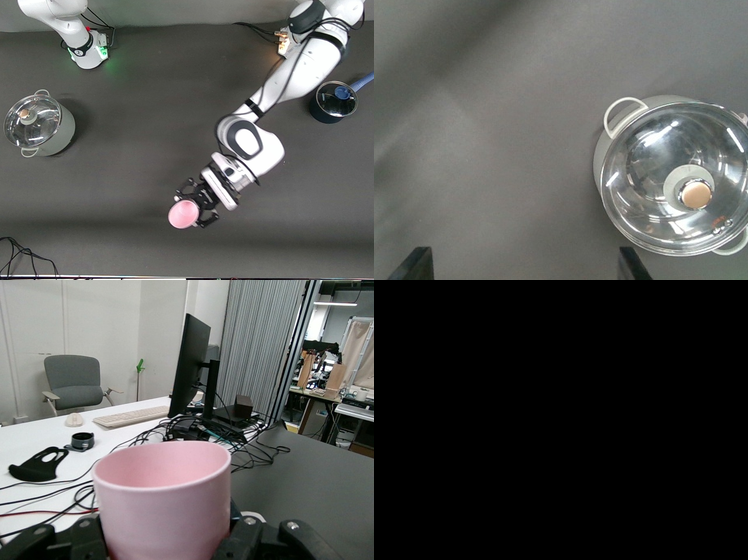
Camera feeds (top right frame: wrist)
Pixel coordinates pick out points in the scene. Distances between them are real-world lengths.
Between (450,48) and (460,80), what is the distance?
62mm

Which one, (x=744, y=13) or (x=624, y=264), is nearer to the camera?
(x=624, y=264)

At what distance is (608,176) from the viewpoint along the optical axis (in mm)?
496

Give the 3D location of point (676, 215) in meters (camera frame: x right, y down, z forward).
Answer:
(0.189, 0.124, 0.527)

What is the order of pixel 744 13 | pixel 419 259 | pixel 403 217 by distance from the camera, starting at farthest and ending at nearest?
pixel 403 217
pixel 744 13
pixel 419 259

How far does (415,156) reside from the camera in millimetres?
621

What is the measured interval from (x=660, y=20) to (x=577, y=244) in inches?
17.86

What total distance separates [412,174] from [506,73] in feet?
0.94

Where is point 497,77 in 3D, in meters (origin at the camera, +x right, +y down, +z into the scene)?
(-0.120, -0.117, 0.592)

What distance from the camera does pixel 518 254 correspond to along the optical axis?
0.65 m

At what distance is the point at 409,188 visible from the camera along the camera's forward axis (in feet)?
2.08

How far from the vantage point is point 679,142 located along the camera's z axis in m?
0.57

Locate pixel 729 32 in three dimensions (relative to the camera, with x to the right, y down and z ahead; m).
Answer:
(0.293, -0.186, 0.569)

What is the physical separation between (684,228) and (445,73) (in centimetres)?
50.2

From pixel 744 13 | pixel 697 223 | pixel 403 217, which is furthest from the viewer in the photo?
pixel 403 217

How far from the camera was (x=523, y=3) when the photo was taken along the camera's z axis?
0.57 metres

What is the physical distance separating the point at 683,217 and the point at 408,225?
0.54m

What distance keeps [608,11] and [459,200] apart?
0.46m

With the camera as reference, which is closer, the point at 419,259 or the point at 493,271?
the point at 419,259

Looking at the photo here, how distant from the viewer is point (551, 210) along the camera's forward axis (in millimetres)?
633

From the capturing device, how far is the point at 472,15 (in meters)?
0.57

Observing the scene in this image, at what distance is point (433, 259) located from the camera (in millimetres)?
658
